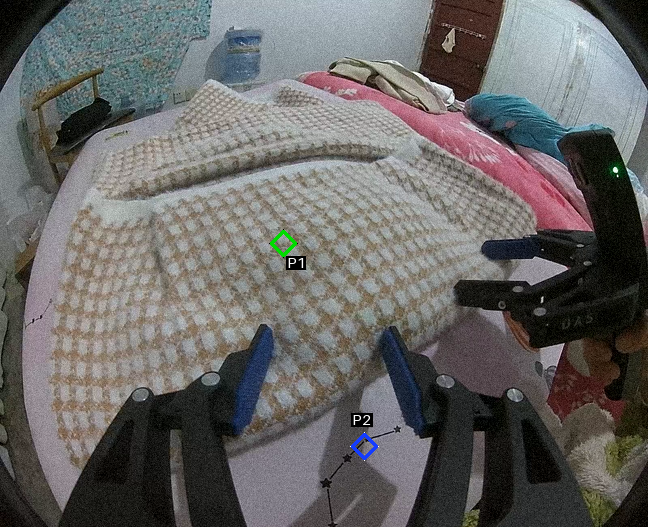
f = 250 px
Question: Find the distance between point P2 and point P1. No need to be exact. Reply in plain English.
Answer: I'd say 0.12 m.

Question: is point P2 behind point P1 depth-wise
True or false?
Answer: false

